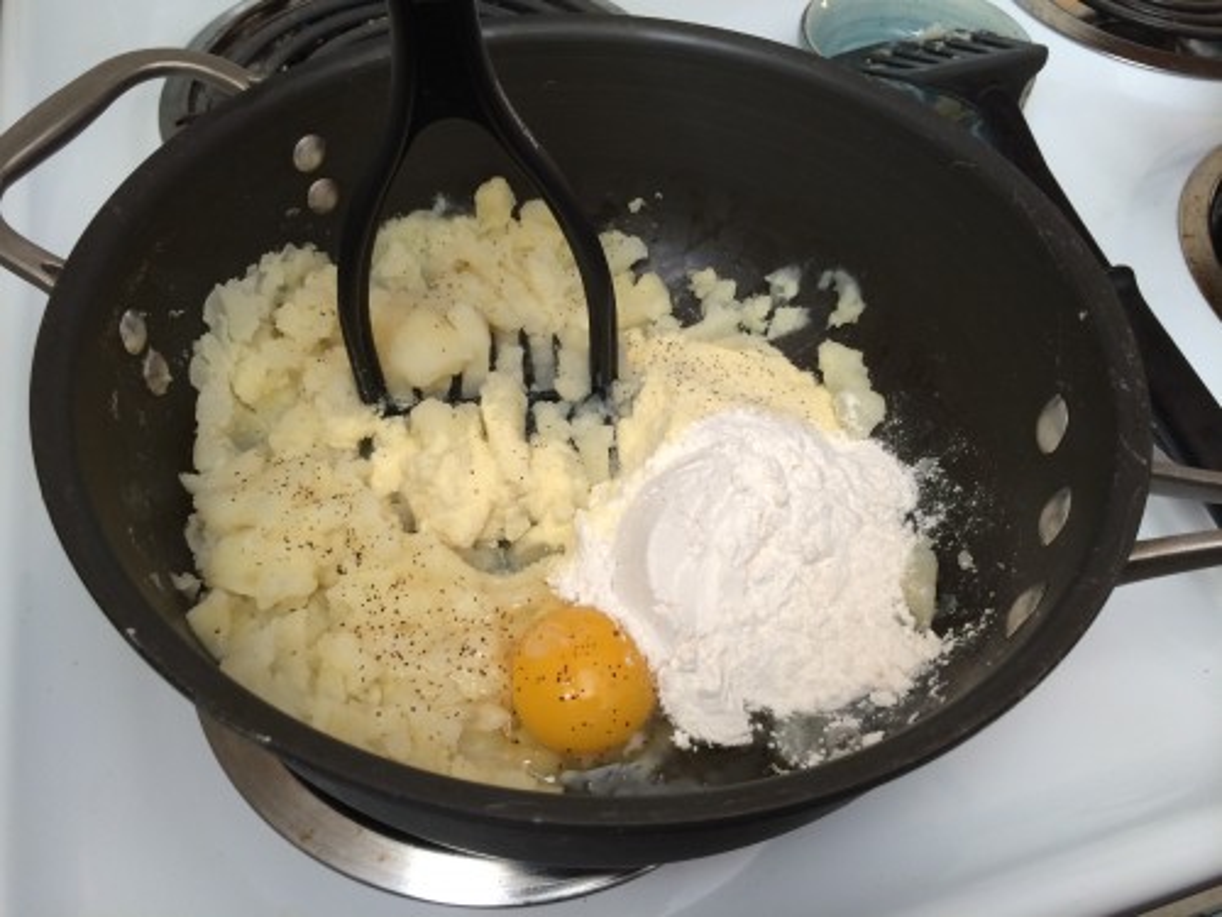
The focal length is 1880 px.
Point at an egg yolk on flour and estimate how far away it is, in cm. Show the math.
Position in the image: (580, 683)
Endpoints: (543, 615), (617, 747)
Size in the image = √((617 − 543)² + (747 − 615)²) = 151 px
Physical size ≈ 3.9 cm
Distance from the camera = focal length × physical size / size in the image = 1880 × 3.9 / 151 = 48.6 cm
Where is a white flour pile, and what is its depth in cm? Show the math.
Position in the image: (758, 570)
Endpoints: (578, 536), (939, 639)
Size in the image = √((939 − 578)² + (639 − 536)²) = 375 px
Physical size ≈ 10.3 cm
Distance from the camera = focal length × physical size / size in the image = 1880 × 10.3 / 375 = 51.6 cm
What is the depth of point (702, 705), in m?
0.50
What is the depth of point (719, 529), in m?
0.51
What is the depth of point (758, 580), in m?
0.51
